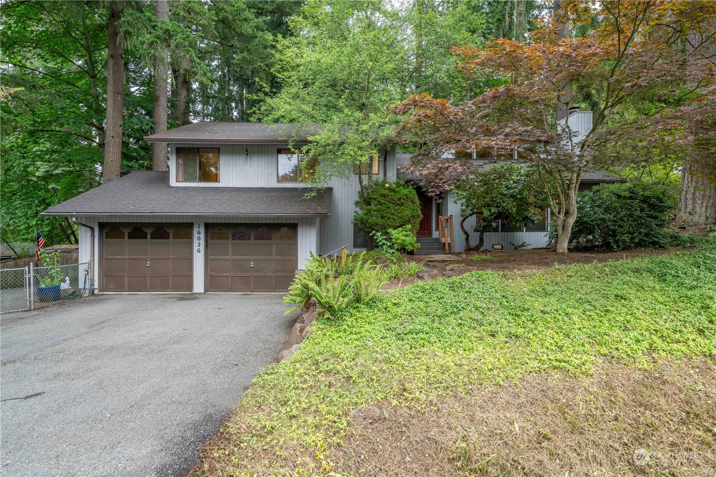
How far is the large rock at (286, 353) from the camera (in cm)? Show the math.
Endpoints: (275, 360), (299, 348)
True span ≈ 34.0 cm
Apparent span = √((299 − 275)² + (360 − 348)²) = 27 px
Focal length ≈ 330 px
Depth = focal length × true span / apparent span = 330 × 34.0 / 27 = 415.6 cm
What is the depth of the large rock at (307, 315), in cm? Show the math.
Endpoints: (297, 323), (315, 308)
True span ≈ 40.2 cm
Apparent span = √((315 − 297)² + (323 − 308)²) = 23 px
Depth = focal length × true span / apparent span = 330 × 40.2 / 23 = 576.8 cm
